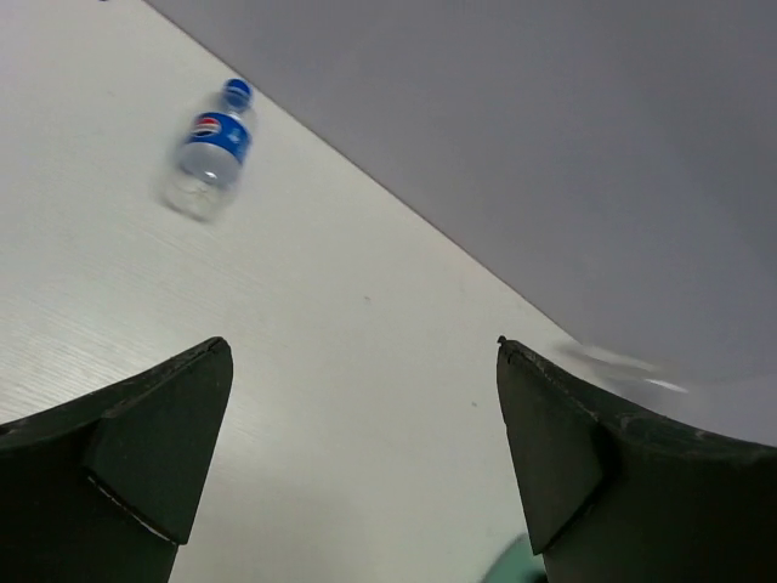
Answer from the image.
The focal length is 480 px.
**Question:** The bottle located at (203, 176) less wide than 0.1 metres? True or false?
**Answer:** True

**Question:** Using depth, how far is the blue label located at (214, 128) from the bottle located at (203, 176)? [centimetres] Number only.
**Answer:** 4.7

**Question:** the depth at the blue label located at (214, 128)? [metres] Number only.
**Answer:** 0.449

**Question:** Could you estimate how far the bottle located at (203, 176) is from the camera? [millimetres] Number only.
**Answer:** 452

